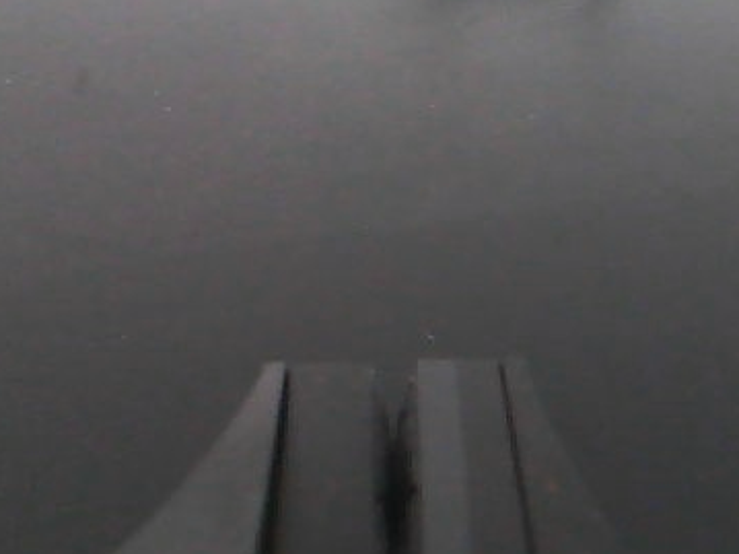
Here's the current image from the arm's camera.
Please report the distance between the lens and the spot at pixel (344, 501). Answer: 9.6 centimeters
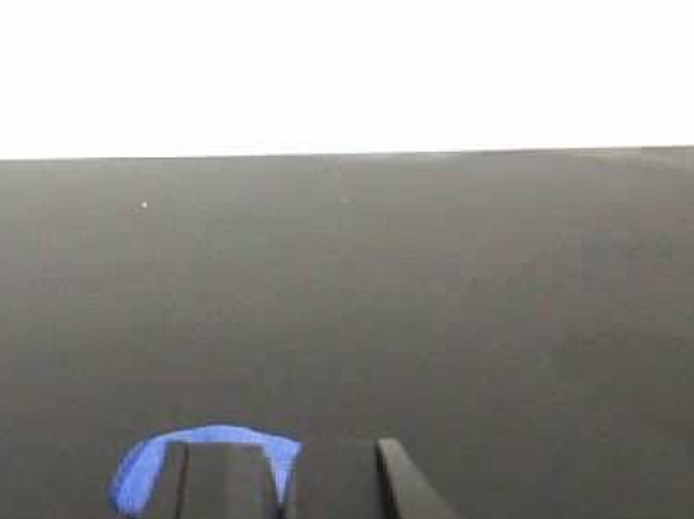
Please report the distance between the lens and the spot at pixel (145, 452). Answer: 39.7 centimeters
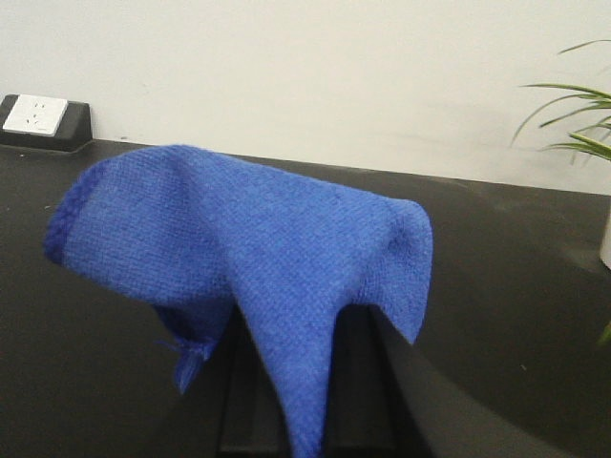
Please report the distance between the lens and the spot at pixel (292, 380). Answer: 8.7 centimeters
